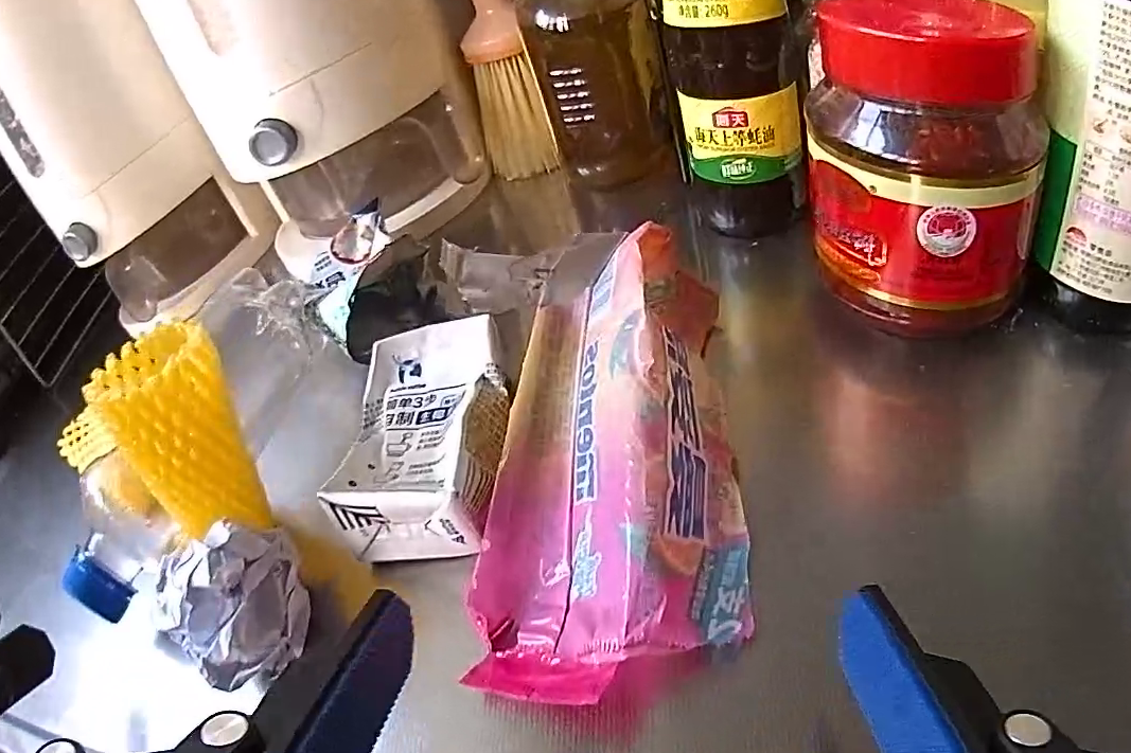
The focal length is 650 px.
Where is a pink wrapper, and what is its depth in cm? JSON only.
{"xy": [611, 476], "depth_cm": 17.9}
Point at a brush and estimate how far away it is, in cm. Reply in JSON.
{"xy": [495, 31], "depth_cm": 30.4}
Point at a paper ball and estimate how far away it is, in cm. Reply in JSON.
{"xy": [231, 602], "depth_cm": 15.8}
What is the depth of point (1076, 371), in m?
0.19
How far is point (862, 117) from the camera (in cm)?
16.8
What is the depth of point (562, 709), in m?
0.16
